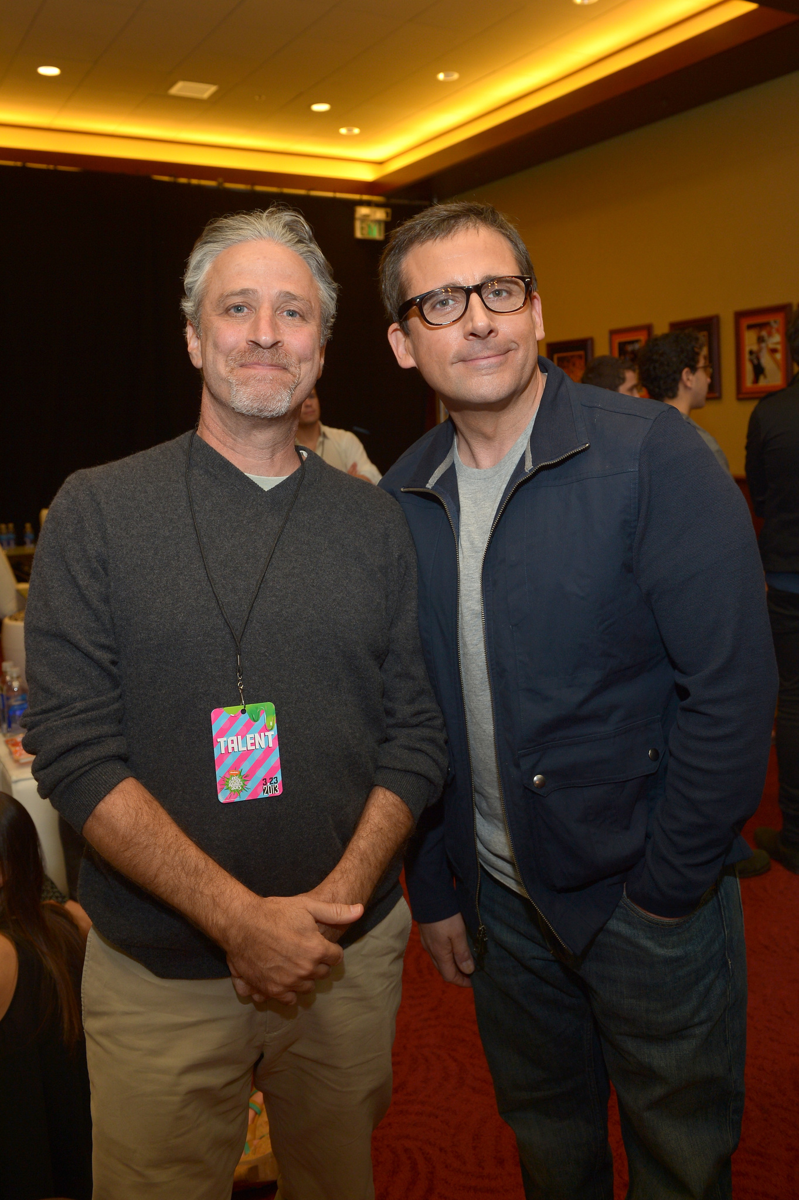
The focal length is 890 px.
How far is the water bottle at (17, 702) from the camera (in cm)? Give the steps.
Edge pixels: (13, 663), (13, 734)
Actual size ≈ 22.7 cm
Apparent size = 734 − 663 = 71 px
Distance from the camera = focal length × actual size ÷ apparent size = 890 × 22.7 ÷ 71 = 284.5 cm
